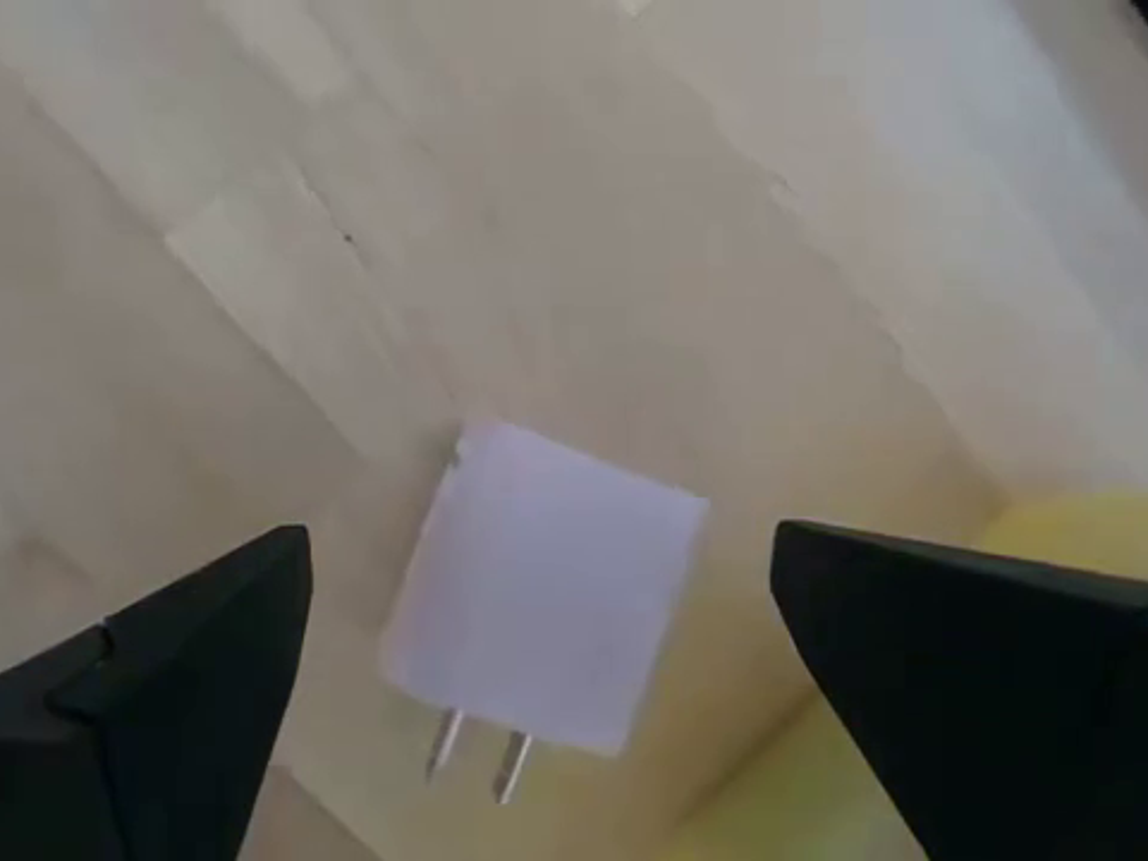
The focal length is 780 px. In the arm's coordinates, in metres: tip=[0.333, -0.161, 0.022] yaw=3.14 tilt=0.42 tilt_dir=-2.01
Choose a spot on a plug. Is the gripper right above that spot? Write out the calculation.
Plug: pixel (544, 587)
Spot straight below the gripper: (500, 530)
Gap right in the picture ≈ 0.008 m
Gap up in the picture ≈ -0.011 m
Picture right, in the arm's axes = (cos(yaw), sin(yaw)) = (cos(3.14), sin(3.14)) = (-1.000, 0.002)
Picture up, in the arm's axes = (-sin(yaw), cos(yaw)) = (-0.002, -1.000)
Move = gap right × picture right + gap up × picture up = 0.008 × (-1.000, 0.002) + (-0.011) × (-0.002, -1.000) = (-0.008, 0.011) m
New position = tip + move = (0.333, -0.161) + (-0.008, 0.011) = (0.325, -0.150) m
Length of the move = √((-0.008)² + 0.011²) = 0.014 m
Lined up (within 0.02 m)? 0.014 < 0.02, so yes
